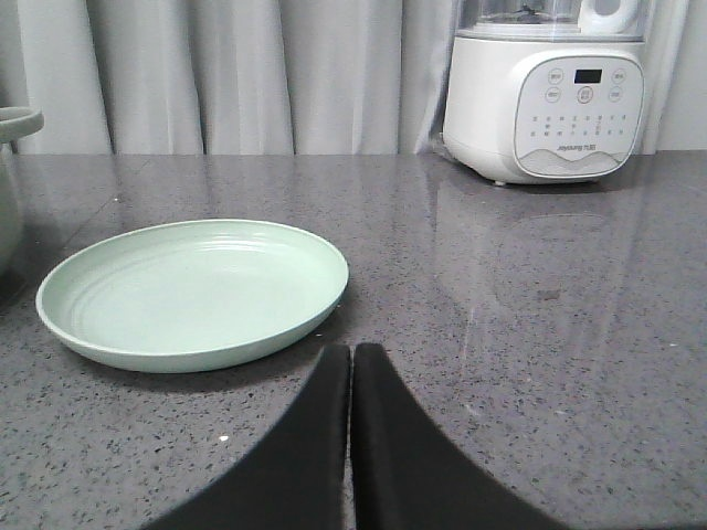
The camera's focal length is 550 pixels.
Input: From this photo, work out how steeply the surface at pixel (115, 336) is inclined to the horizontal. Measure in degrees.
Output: 4
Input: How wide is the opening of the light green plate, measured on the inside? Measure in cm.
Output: 19.2
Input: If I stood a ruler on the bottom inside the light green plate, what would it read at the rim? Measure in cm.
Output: 2.1
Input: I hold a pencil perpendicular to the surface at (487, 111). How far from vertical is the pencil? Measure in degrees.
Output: 90
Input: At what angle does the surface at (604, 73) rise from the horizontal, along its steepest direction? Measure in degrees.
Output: 87
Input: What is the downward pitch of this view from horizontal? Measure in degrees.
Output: 25
